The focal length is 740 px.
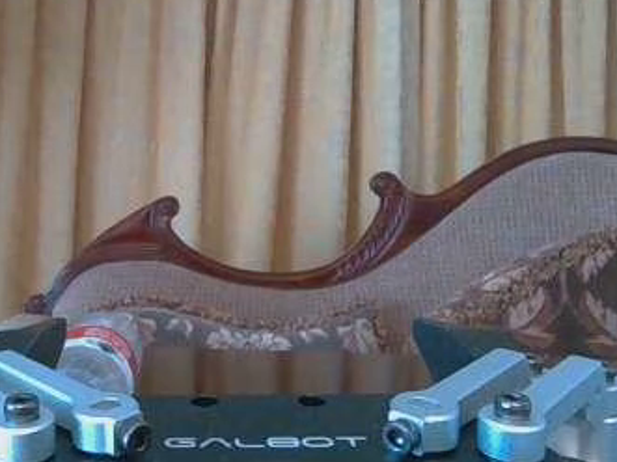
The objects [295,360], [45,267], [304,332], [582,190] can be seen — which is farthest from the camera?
[45,267]

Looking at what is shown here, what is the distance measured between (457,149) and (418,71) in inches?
11.36

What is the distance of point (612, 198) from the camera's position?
1934 millimetres

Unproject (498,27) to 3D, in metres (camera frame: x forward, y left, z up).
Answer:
(2.504, -0.629, 0.685)

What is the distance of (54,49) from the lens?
7.404 ft

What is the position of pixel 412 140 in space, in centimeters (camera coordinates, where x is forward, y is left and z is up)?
(244.5, -33.4, 29.8)

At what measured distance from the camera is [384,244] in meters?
1.93

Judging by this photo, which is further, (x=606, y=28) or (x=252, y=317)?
(x=606, y=28)

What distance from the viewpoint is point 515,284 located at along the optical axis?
67.72 inches

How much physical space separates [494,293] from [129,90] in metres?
1.29

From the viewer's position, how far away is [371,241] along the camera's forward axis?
191.9cm

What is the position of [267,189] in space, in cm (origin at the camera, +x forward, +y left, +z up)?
(238.6, 13.5, 13.8)

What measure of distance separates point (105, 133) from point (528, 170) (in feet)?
4.18

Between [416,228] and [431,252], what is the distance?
0.251ft

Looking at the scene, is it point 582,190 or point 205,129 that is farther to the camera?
point 205,129

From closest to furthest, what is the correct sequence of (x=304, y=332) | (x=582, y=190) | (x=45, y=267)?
(x=304, y=332) < (x=582, y=190) < (x=45, y=267)

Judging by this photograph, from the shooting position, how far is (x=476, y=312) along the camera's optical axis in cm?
168.1

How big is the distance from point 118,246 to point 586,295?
1.08 m

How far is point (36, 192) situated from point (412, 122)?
124.9cm

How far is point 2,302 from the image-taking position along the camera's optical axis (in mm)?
2310

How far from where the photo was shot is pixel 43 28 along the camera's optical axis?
2245 mm

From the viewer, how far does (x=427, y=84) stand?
2.47 meters

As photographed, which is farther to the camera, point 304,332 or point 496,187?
point 496,187
